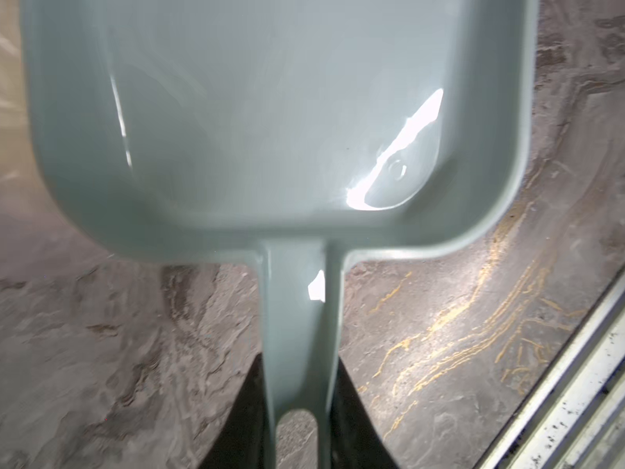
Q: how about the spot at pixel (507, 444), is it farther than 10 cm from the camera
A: yes
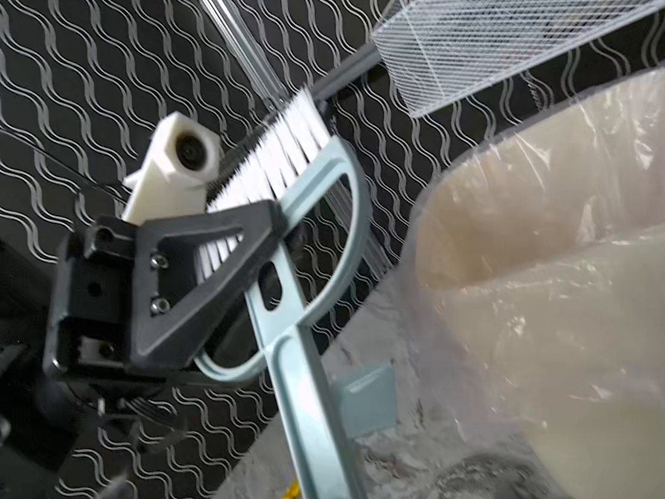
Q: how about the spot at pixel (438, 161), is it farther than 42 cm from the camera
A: yes
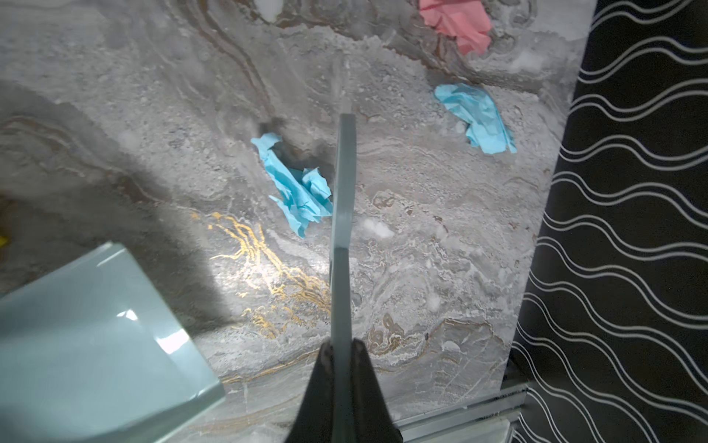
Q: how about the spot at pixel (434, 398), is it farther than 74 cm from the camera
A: no
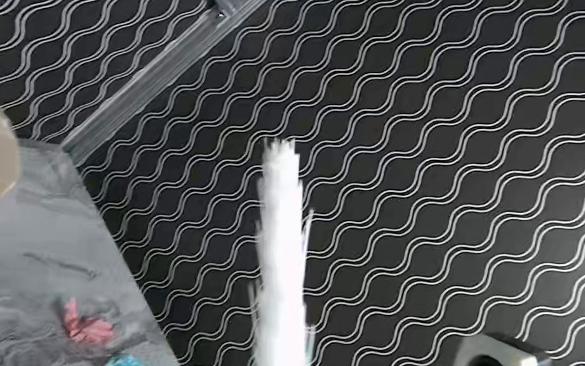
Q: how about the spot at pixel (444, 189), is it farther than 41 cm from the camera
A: yes
